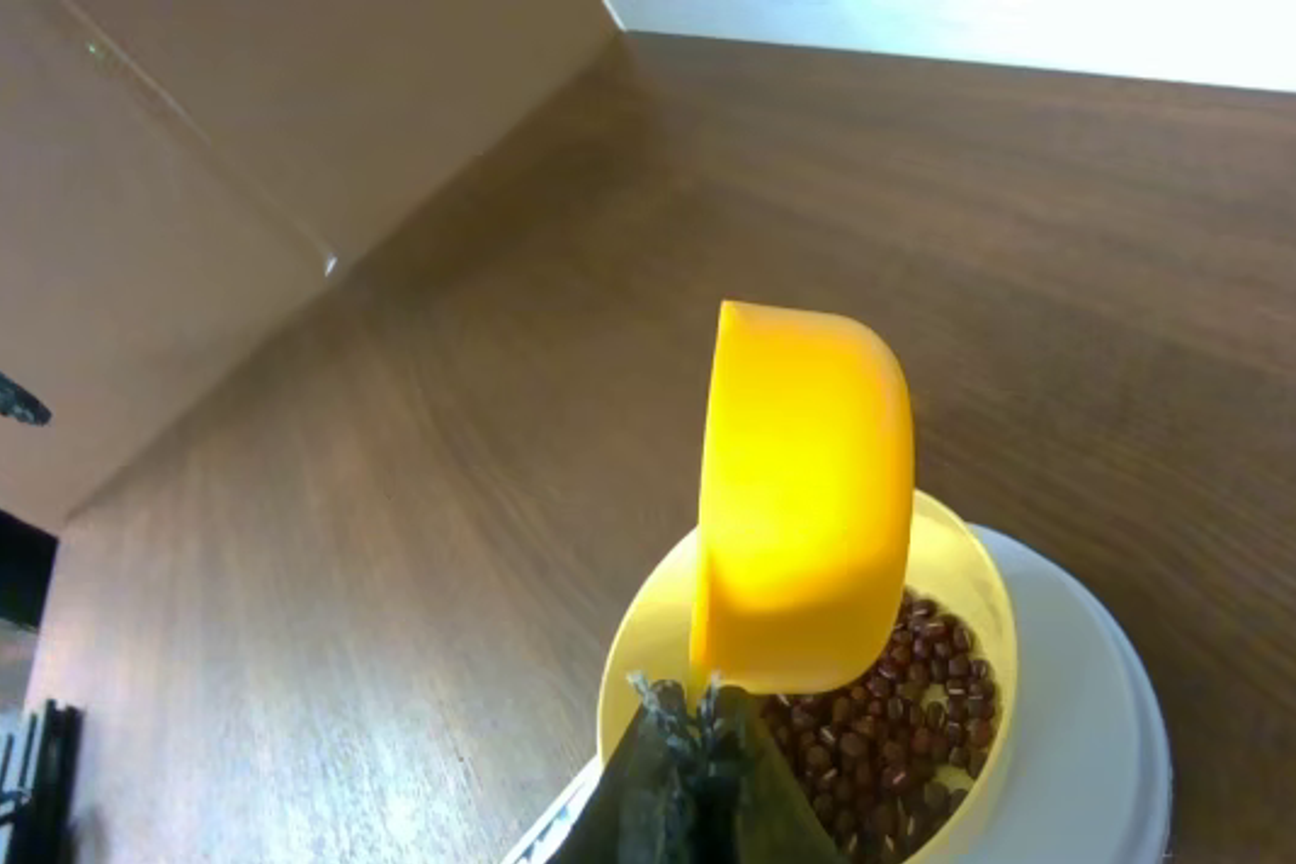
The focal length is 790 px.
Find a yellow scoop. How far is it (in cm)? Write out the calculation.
Pixel: (809, 447)
Edge pixels: (790, 690), (821, 313)
Size in the image = √((821 - 790)² + (690 - 313)²) = 378 px
Real size ≈ 5.7 cm
Distance = focal length · real size / size in the image = 790 · 5.7 / 378 = 11.9 cm
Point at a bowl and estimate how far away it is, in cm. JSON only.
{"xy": [950, 571], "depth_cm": 22.6}
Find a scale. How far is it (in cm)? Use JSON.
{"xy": [1081, 821], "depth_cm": 19.5}
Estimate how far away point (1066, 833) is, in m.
0.196
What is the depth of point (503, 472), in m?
0.477
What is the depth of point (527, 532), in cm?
43.2
